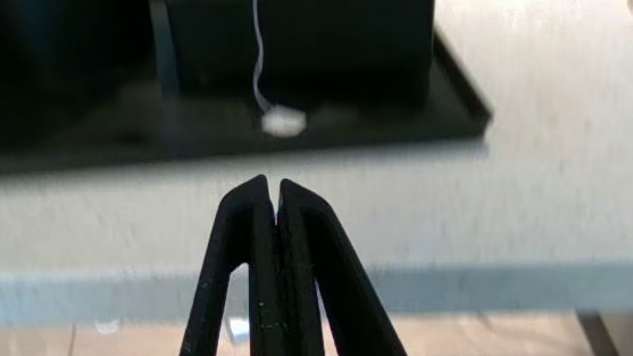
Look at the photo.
Q1. Does the paper tag @ (x=282, y=124) lie farther from the camera than point (x=413, y=283)?
A1. Yes

Q2. Does point (x=2, y=300) lie farther from the camera than point (x=51, y=151)?
A2. No

Q3. Does point (x=557, y=72) lie farther from the camera than point (x=168, y=204)?
A3. Yes

Q4. Does point (x=114, y=316) lie farther from the camera than point (x=215, y=158)?
A4. No

Q5. how far between point (x=413, y=283) and the paper tag @ (x=282, y=124)
Measure in inches.
A5. Looks like 5.4 in.

